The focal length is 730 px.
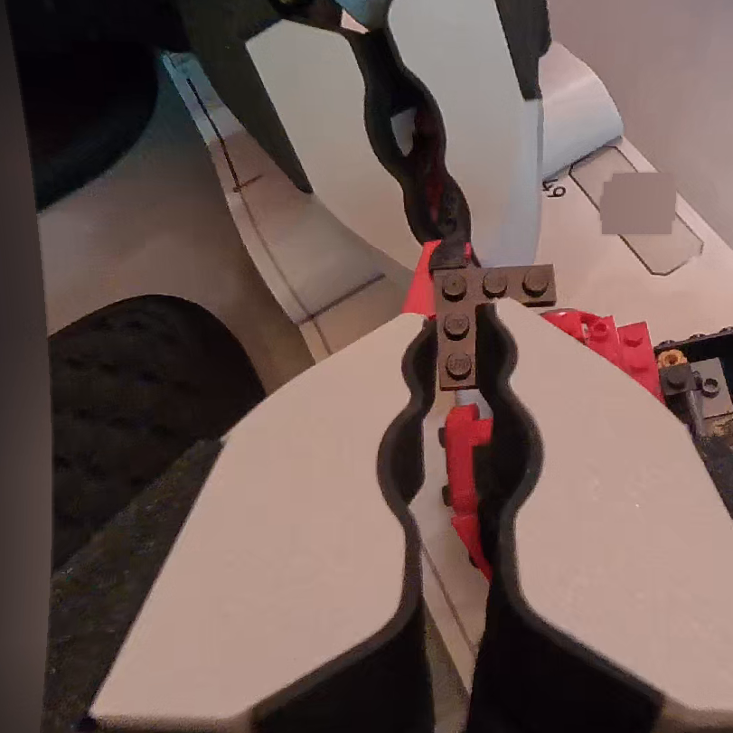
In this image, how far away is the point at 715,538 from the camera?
0.247ft

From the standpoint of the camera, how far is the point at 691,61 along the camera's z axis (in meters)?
0.241

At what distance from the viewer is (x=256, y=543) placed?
0.082m

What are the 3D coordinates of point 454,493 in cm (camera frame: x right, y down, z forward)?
(2.1, 2.8, 15.8)

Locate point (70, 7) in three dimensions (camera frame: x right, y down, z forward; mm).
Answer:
(-113, -142, 310)

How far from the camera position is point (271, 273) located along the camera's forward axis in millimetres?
248

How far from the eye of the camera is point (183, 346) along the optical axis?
247 millimetres

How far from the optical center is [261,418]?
0.332 feet

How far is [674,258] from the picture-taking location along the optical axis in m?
0.208

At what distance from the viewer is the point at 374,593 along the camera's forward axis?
0.245ft
